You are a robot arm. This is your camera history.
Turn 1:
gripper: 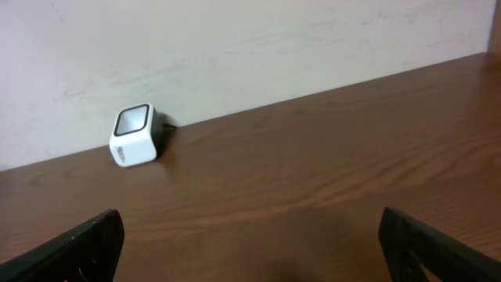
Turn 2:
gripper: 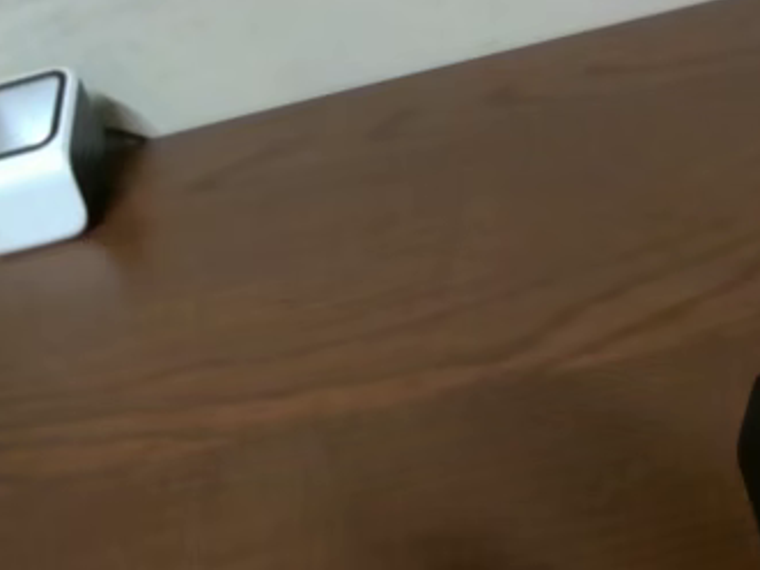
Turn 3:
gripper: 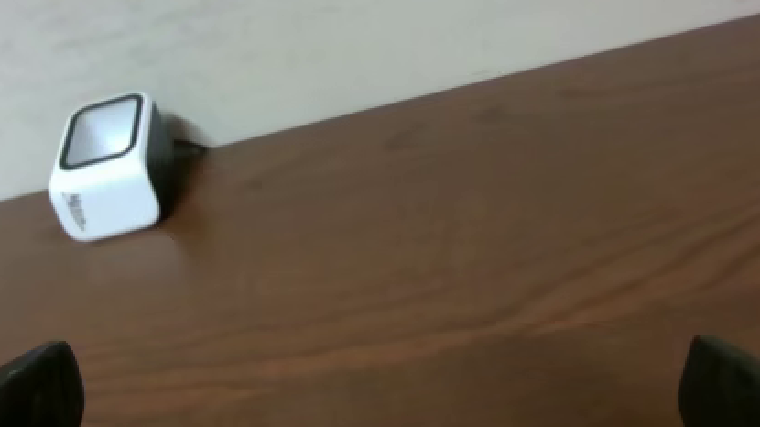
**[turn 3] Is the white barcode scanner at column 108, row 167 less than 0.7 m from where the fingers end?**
Yes.

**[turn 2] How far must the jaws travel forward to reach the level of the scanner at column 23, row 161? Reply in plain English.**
0.370 m ahead.

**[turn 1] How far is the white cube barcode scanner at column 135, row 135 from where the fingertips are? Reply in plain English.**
Around 0.446 m to the white cube barcode scanner at column 135, row 135.

